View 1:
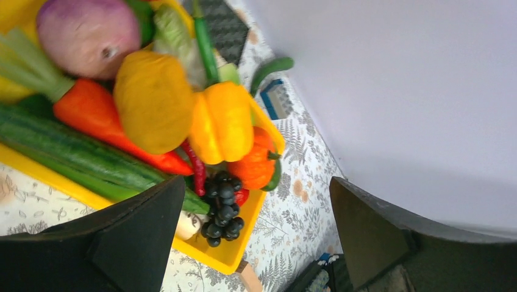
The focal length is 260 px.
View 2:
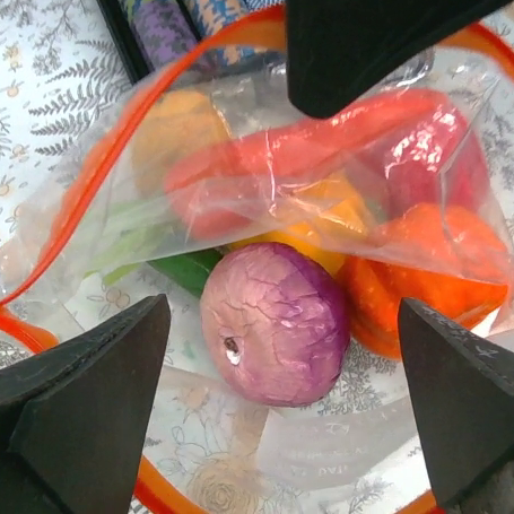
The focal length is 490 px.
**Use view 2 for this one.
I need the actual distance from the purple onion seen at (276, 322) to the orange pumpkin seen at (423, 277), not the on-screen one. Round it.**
Around 0.06 meters, point to point.

